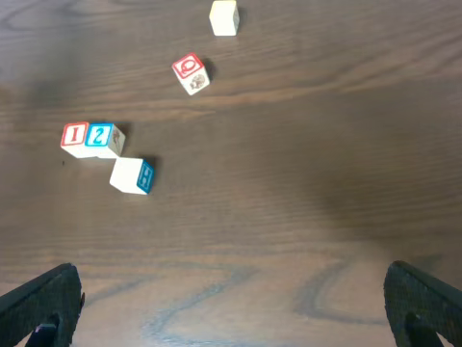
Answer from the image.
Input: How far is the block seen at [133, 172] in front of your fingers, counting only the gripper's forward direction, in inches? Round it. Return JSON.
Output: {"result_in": 9}
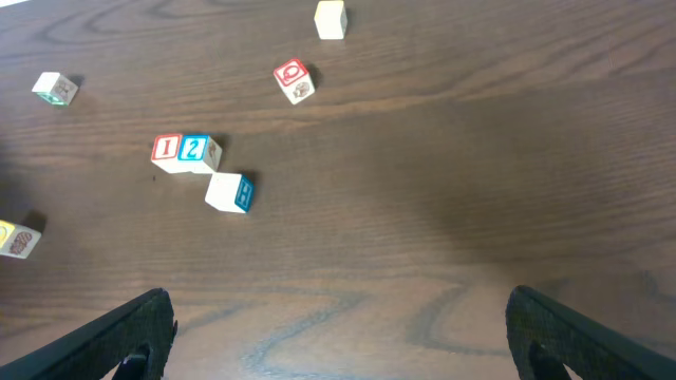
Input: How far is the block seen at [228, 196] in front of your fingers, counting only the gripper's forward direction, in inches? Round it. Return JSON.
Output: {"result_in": 8}
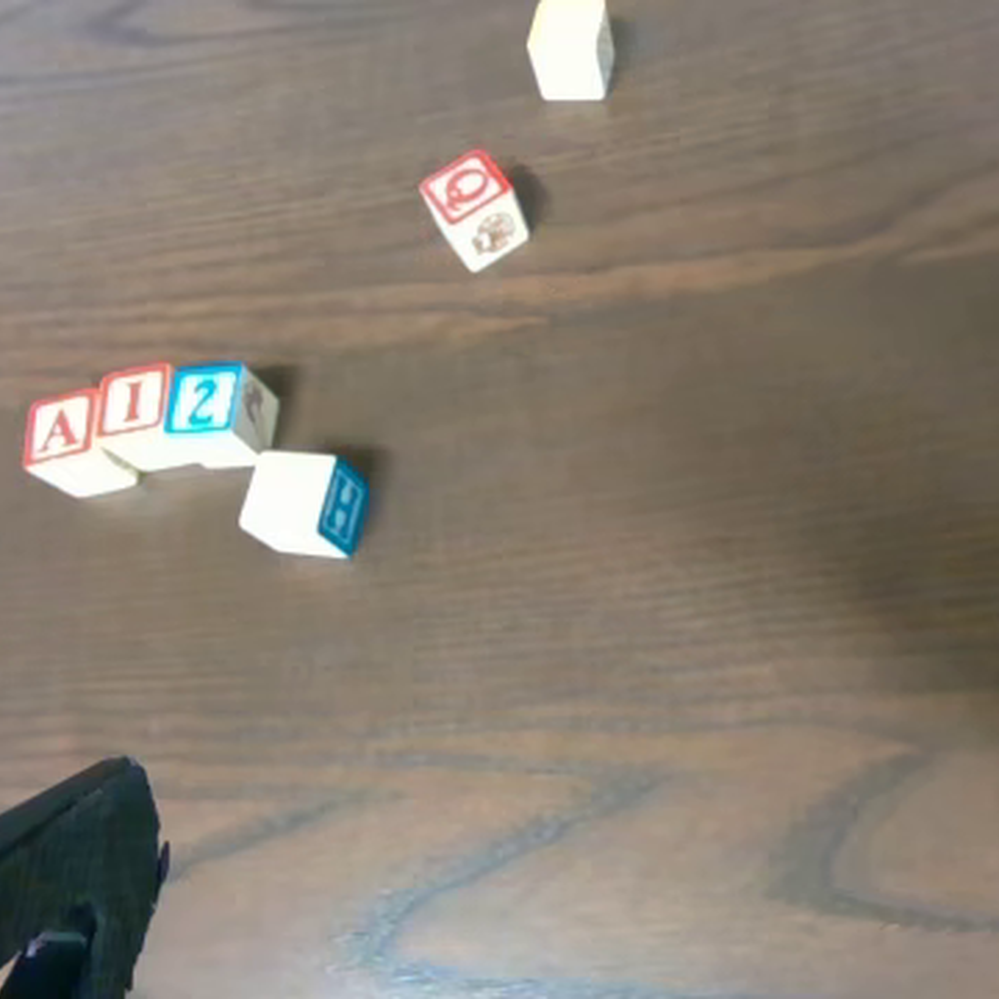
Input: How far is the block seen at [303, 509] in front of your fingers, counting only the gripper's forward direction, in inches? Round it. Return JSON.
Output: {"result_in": 8}
